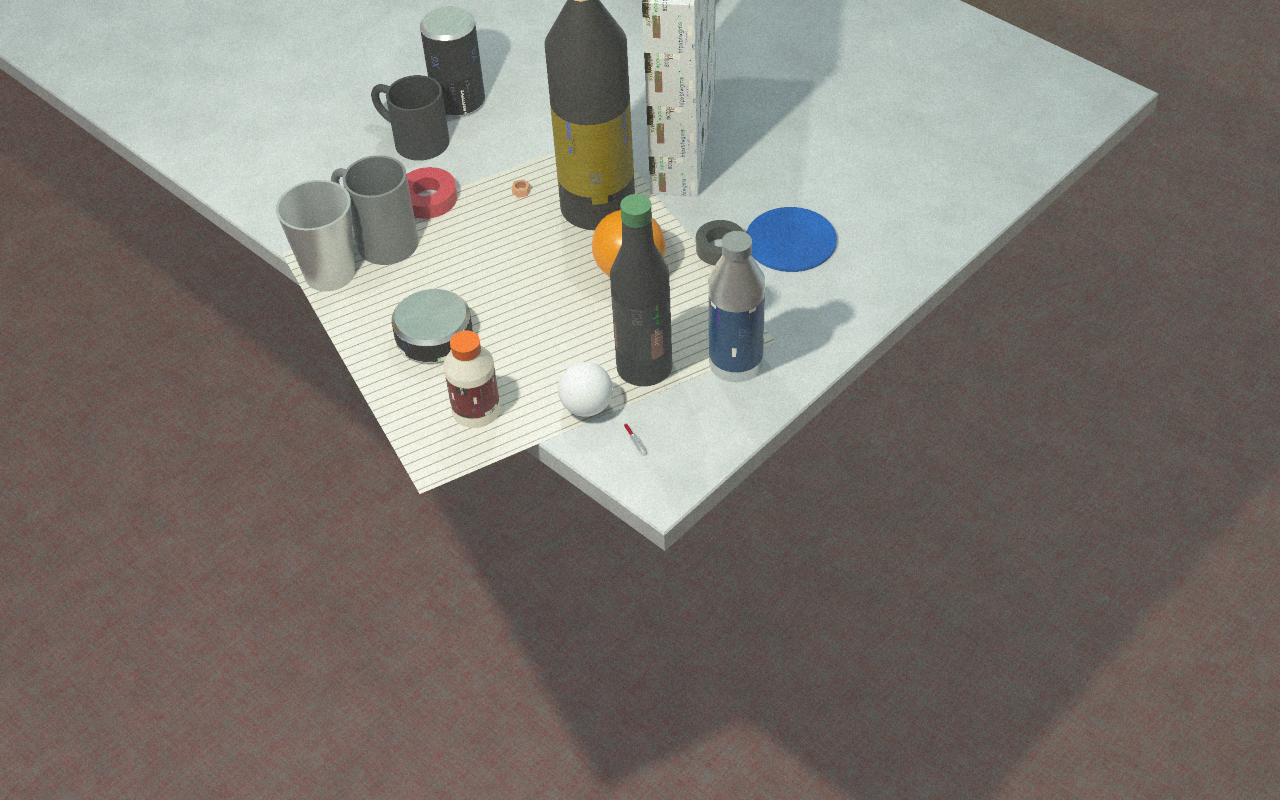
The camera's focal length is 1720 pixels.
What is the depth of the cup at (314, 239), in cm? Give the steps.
Actual size ~ 12.1 cm
Edges: (311, 180), (318, 290)
Size in pixels = sqrt((318 - 311)**2 + (290 - 180)**2) = 110 px
Depth = focal length * actual size / size in pixels = 1720 * 12.1 / 110 = 189.2 cm
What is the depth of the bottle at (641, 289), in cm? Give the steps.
Actual size ~ 5.8 cm
Edges: (611, 291), (669, 289)
Size in pixels = sqrt((669 - 611)**2 + (291 - 289)**2) = 58 px
Depth = focal length * actual size / size in pixels = 1720 * 5.8 / 58 = 172.0 cm
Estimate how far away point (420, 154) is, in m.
2.06
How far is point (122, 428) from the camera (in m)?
2.90
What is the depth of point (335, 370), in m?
2.97
